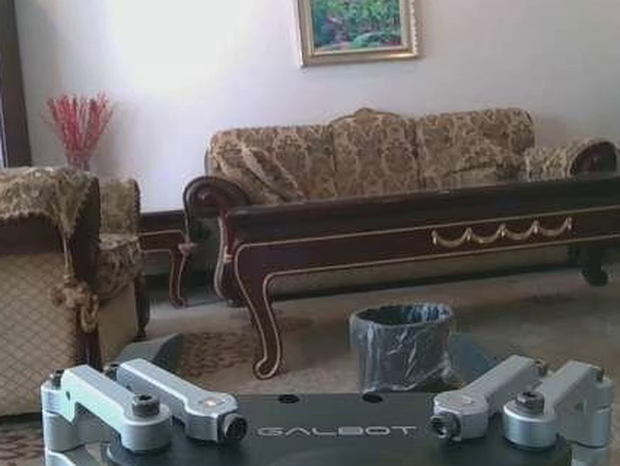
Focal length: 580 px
Prompt: Depth of the point at (167,225) minus depth of the point at (15,276)?
Response: about 1.48 m

Prompt: Between the point at (167,225) and the point at (439,114), what's the distance?
Response: about 2.01 m

Prompt: What's the range from the camera to the point at (428,62)?
Response: about 3.82 m

